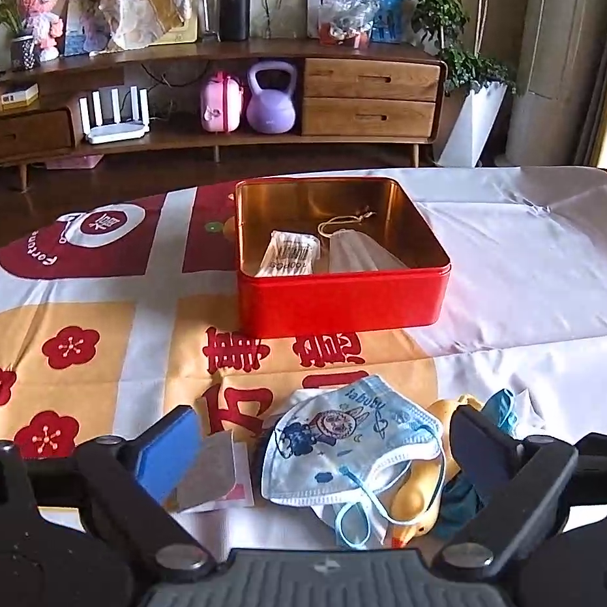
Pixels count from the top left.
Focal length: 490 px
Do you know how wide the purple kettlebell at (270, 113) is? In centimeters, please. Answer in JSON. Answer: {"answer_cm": 14.0}
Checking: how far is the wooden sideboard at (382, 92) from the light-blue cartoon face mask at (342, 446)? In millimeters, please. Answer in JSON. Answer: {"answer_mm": 1546}
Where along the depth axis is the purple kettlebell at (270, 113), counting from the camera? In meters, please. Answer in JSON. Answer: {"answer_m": 1.593}
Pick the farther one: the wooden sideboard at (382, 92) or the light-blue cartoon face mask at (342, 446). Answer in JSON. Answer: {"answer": "wooden sideboard"}
